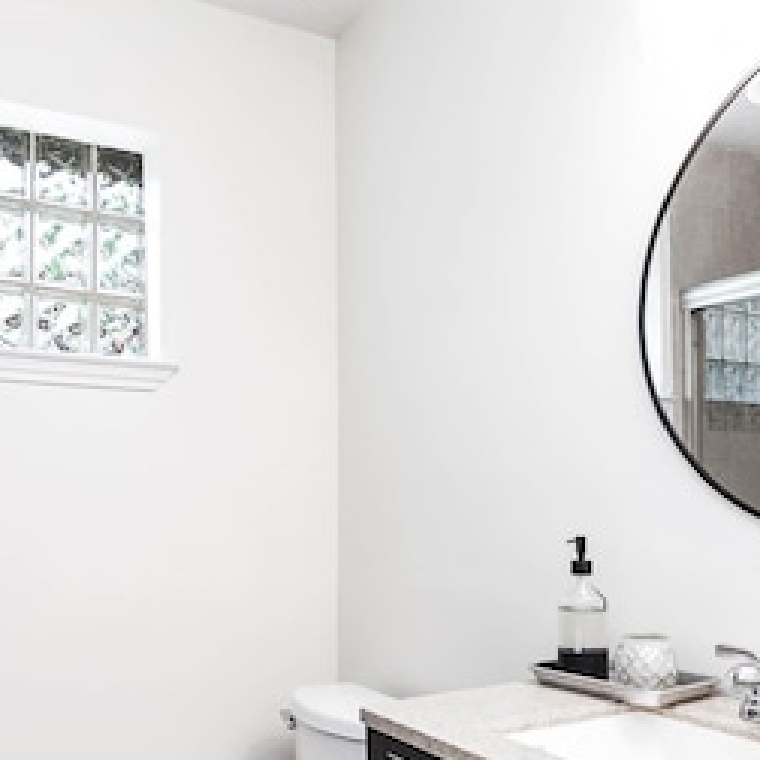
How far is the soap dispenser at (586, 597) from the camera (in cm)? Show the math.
Edge pixels: (583, 534), (577, 673)
True size ≈ 25.2 cm
Apparent size = √((583 − 577)² + (673 − 534)²) = 139 px
Focal length ≈ 840 px
Depth = focal length × true size / apparent size = 840 × 25.2 / 139 = 152.3 cm
